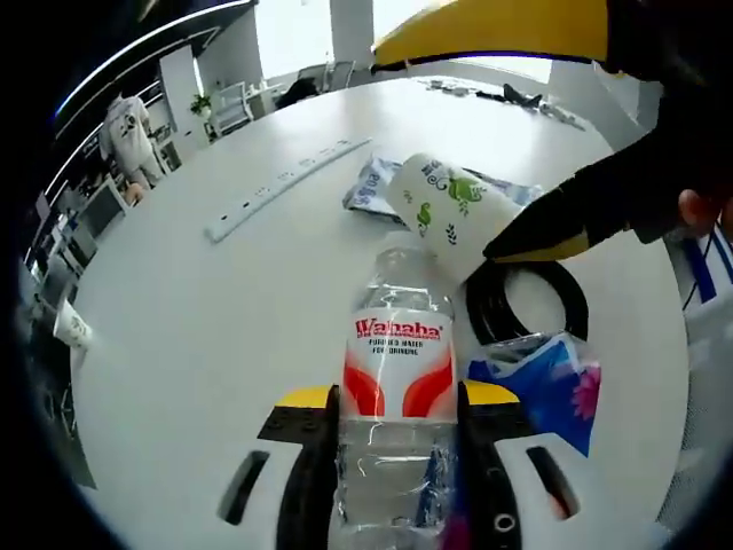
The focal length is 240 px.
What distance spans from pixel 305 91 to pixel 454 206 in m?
2.462

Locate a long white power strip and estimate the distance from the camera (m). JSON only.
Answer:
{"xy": [284, 185], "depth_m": 0.282}

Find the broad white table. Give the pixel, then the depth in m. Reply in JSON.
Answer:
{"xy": [206, 332], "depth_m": 0.159}

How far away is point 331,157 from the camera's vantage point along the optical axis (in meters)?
0.321

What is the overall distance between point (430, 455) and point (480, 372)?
60mm

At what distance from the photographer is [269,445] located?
0.190 feet

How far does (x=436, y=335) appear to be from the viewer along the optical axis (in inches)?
3.75

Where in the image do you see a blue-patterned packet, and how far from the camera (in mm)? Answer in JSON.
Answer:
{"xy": [556, 385], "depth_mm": 96}

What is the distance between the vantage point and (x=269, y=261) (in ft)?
0.661

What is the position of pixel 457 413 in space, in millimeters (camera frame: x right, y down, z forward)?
(28, 54, 87)

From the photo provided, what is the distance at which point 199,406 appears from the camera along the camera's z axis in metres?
0.122

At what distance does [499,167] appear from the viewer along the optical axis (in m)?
0.297

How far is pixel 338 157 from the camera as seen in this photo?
324 mm

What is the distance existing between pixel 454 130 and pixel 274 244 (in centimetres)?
39.6

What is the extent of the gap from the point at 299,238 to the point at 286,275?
44 mm

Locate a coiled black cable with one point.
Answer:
(527, 299)

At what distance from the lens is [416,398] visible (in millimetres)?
79

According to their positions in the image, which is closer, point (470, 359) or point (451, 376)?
point (451, 376)

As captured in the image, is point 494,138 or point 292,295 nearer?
point 292,295

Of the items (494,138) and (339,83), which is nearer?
(494,138)

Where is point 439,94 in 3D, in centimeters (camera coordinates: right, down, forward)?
(17.9, -67.4, 66.5)

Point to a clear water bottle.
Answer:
(397,379)

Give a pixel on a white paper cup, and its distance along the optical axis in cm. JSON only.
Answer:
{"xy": [449, 212], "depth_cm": 13.7}
